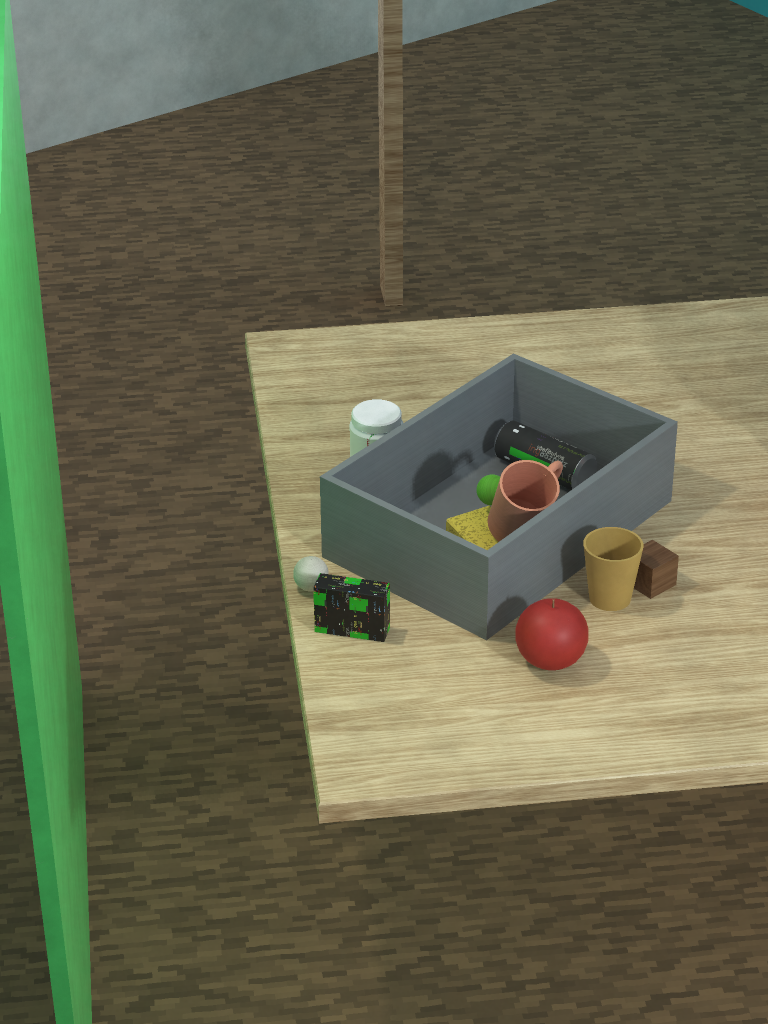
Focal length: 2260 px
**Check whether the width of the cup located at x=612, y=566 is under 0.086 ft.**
no

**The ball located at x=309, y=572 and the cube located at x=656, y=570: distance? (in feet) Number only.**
1.4

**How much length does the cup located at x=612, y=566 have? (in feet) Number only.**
0.3

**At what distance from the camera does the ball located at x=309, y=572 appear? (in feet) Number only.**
8.9

